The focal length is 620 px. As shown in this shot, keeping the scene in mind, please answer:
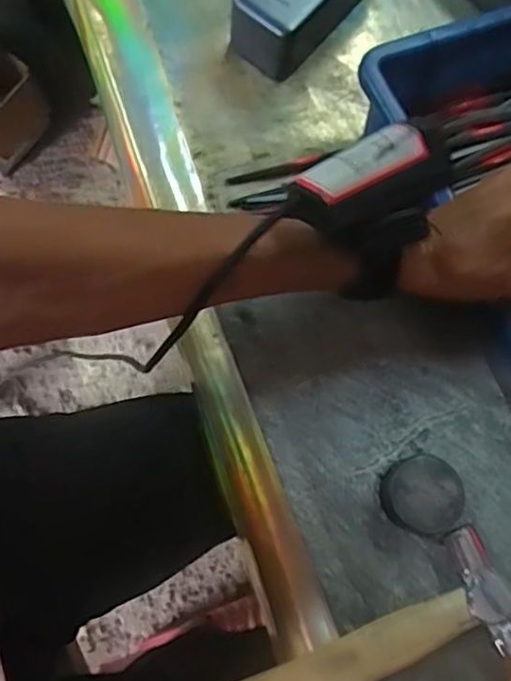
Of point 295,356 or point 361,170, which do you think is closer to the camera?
point 361,170

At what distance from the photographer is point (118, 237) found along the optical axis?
0.258 metres

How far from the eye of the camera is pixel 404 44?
1.260 feet

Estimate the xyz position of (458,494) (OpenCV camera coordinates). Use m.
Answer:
(0.102, 0.078, 0.316)

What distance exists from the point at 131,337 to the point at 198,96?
1.806 ft

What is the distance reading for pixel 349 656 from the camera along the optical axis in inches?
11.77

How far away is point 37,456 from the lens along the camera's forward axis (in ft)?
1.443

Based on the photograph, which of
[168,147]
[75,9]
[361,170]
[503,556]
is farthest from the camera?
[75,9]

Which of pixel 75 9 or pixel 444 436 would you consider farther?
pixel 75 9

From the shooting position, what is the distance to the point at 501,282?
305mm

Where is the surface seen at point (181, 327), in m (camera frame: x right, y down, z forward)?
(-0.036, -0.006, 0.301)

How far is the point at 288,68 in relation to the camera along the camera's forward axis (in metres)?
0.450

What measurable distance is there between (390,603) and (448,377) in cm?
12.3

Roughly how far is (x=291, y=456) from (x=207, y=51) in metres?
0.304

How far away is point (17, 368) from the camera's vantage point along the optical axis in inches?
36.26

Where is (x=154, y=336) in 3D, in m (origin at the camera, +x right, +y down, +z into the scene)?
(-0.155, -0.007, 0.947)

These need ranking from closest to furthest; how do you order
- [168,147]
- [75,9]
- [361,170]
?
[361,170]
[168,147]
[75,9]

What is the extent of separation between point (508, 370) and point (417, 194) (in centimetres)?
13.3

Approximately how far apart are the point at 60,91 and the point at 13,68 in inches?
7.85

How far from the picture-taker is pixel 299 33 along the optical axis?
0.421 metres

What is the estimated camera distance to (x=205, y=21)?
456mm

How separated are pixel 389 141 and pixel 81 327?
6.15 inches
